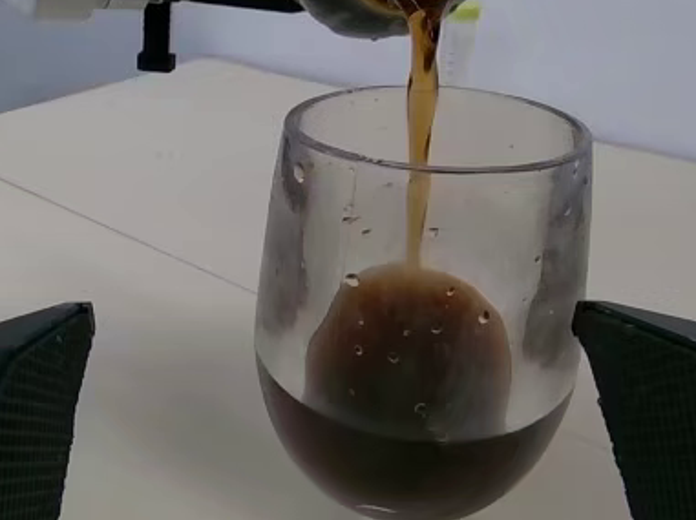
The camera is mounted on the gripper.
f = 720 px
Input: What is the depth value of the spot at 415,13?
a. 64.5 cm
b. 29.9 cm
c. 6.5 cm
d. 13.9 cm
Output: d
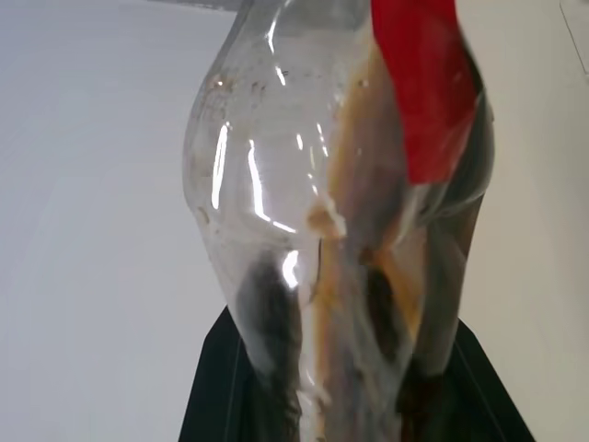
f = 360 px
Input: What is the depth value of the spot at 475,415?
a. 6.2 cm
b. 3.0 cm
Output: a
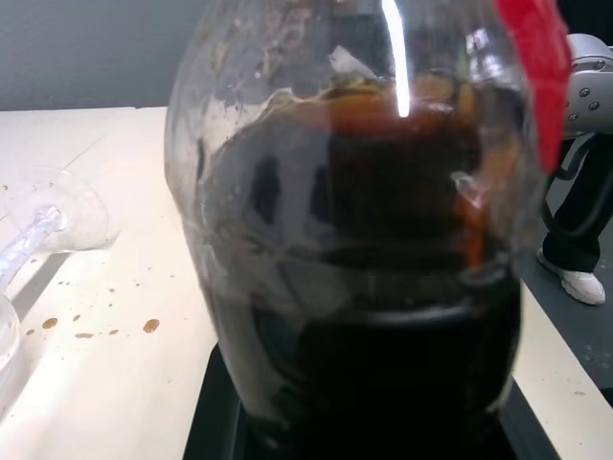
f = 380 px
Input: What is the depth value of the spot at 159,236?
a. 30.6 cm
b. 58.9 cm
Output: a
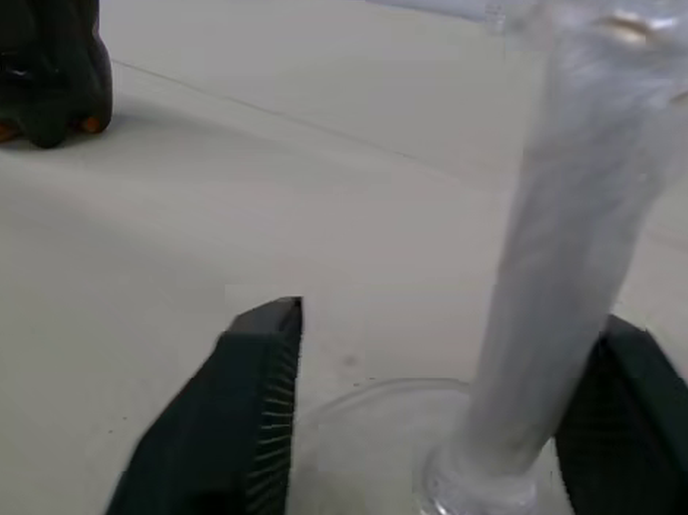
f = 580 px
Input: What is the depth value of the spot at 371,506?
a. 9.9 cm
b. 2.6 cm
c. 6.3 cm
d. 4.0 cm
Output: a
